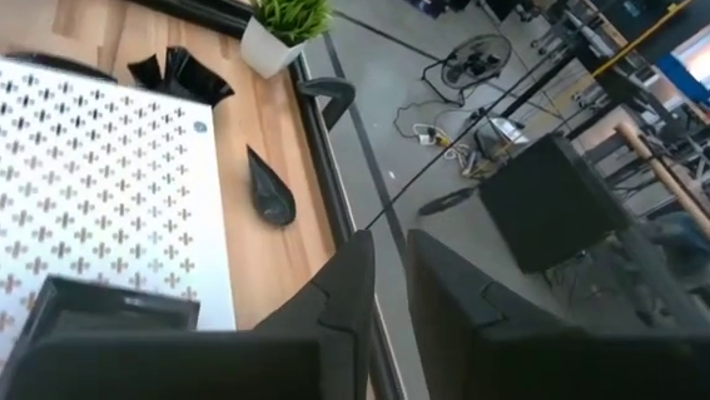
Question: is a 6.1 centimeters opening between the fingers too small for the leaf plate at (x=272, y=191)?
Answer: no

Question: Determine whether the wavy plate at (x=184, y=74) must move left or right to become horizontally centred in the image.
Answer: right

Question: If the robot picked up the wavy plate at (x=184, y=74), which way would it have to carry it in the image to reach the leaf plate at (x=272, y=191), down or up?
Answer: down

